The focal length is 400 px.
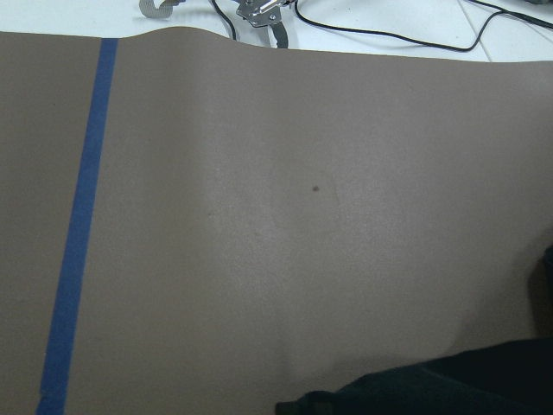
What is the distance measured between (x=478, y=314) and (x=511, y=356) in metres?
0.023

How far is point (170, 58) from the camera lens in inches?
10.07

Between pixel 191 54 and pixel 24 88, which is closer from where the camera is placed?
pixel 24 88

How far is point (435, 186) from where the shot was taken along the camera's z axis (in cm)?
23.9

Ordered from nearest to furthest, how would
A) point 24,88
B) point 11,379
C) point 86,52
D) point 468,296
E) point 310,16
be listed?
point 11,379, point 468,296, point 24,88, point 86,52, point 310,16

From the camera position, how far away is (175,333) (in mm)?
175

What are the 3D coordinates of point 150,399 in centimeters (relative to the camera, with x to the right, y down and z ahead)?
(-5.1, 7.6, 16.1)

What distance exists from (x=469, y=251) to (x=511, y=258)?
0.98 inches

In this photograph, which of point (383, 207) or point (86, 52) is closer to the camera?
point (383, 207)

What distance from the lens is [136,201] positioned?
204mm

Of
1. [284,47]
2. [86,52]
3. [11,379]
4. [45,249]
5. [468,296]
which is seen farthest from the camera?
[284,47]

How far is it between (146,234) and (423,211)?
151 millimetres

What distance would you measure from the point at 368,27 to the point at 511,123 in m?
0.274

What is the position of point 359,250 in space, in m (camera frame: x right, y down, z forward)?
(0.043, 0.021, 0.210)

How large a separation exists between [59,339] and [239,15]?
0.403 metres

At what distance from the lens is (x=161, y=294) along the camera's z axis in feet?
0.599

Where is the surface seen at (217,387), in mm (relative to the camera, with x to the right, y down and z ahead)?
(-25, 74, 167)

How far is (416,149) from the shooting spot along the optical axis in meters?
0.252

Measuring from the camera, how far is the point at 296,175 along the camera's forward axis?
228mm

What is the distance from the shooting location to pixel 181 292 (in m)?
0.185

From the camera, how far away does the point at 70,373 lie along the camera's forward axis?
16.1 centimetres

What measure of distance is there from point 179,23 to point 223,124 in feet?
0.867

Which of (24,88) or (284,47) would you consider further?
(284,47)
